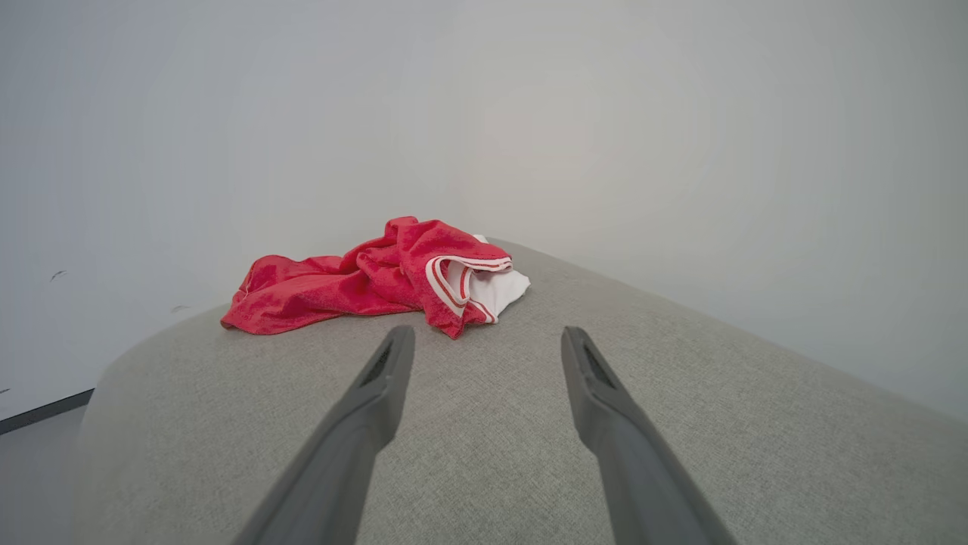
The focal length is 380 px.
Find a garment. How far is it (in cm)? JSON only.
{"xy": [432, 269], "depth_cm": 33.0}
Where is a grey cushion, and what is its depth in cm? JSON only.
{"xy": [828, 464], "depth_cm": 21.3}
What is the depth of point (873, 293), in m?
0.395
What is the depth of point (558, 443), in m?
0.227
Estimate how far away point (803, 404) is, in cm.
26.0
